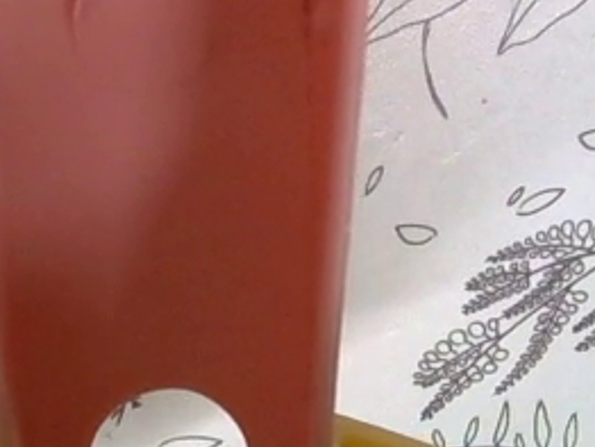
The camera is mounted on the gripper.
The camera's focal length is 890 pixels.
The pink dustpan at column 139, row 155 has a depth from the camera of 6.0cm.
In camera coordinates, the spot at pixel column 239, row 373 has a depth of 6.8cm.
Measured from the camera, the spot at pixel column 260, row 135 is 6.0cm away.
